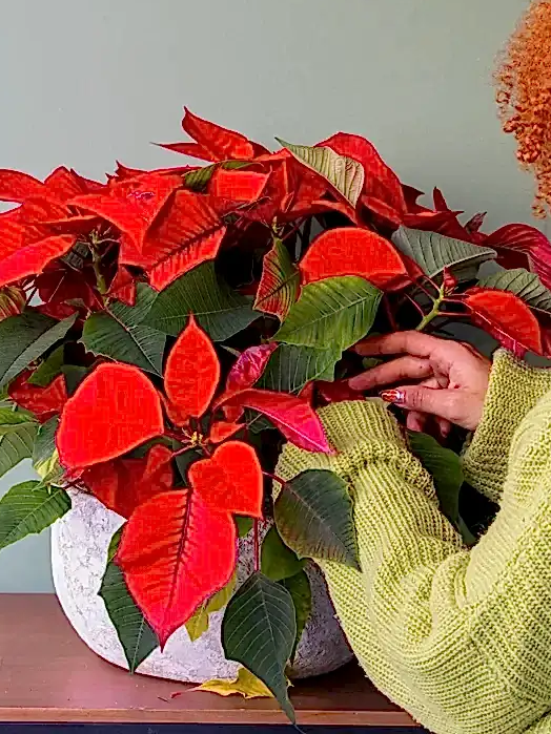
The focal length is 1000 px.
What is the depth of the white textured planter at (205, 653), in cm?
84.1
